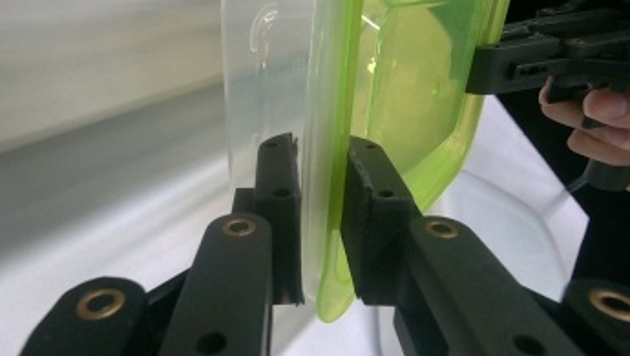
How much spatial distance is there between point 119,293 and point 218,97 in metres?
0.19

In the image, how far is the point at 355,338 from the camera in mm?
226

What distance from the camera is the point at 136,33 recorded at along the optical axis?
0.20 metres

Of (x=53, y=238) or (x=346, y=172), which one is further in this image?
(x=53, y=238)

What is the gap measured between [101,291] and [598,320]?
75mm

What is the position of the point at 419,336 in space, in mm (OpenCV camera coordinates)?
(19, 30, 75)

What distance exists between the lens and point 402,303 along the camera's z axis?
8.3 cm

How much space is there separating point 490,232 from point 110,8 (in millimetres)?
334

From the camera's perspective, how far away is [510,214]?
0.39 meters

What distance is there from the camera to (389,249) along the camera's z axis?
85 mm

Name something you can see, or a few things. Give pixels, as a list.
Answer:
- box (413, 70)

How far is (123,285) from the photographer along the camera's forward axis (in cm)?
6.1

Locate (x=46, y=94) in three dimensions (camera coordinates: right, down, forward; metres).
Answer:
(-0.117, -0.037, 0.165)

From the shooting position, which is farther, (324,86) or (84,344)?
(324,86)

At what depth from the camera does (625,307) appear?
64 mm

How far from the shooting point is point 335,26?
0.09 meters

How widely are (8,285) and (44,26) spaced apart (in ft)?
0.39

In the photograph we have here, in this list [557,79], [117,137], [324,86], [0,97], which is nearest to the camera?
[324,86]
